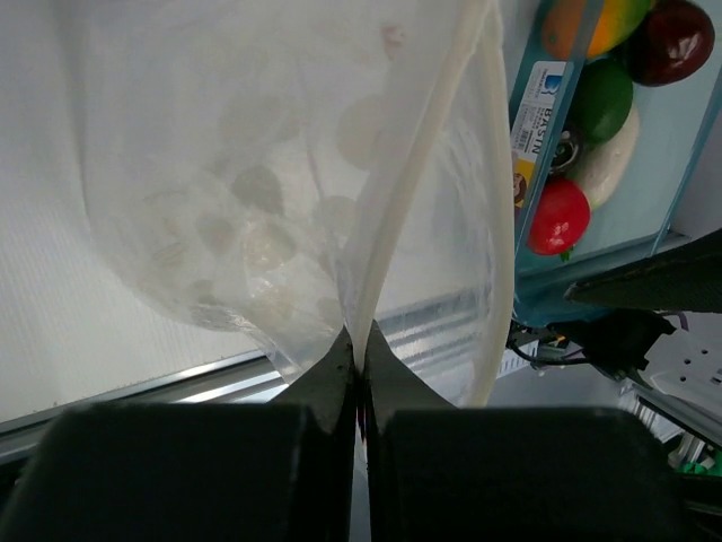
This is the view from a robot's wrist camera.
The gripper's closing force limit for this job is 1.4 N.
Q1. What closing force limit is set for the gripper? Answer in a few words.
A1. 1.4 N

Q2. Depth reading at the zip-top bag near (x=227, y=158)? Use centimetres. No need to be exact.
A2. 32

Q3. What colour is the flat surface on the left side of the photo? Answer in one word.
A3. White

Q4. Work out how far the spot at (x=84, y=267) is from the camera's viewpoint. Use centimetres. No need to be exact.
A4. 30

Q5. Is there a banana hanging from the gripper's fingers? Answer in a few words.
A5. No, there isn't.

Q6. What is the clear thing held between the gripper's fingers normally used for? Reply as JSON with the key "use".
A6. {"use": "holding and storing items"}

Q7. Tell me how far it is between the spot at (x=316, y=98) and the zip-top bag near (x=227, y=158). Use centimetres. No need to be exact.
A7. 8

